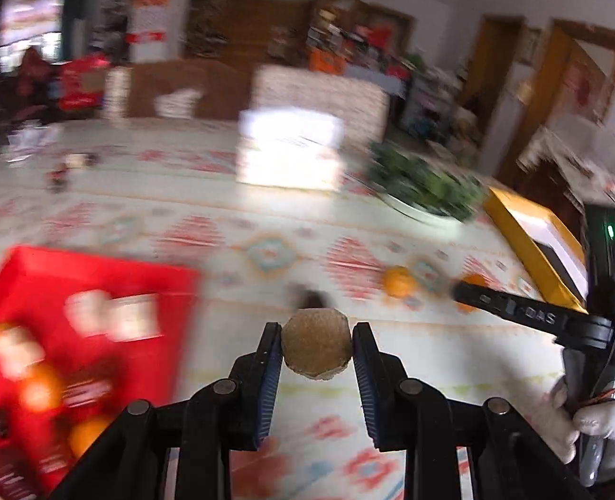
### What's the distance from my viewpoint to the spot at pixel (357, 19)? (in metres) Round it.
3.37

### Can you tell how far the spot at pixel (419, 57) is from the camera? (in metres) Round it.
3.65

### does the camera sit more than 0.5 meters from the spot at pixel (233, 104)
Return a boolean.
true

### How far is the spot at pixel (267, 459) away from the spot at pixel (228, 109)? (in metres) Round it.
0.88

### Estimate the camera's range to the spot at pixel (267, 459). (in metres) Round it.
0.16

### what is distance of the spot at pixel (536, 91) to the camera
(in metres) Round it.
1.75

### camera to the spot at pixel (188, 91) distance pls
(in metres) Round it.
0.74

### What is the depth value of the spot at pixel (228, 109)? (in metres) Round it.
0.80

